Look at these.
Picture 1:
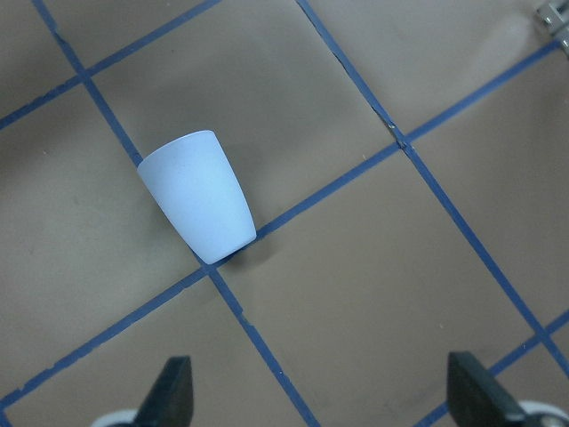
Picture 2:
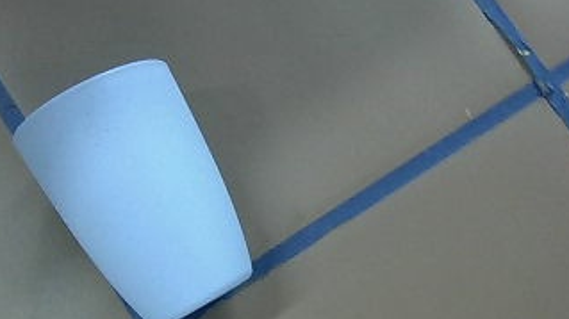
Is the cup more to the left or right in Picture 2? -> left
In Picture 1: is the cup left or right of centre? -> left
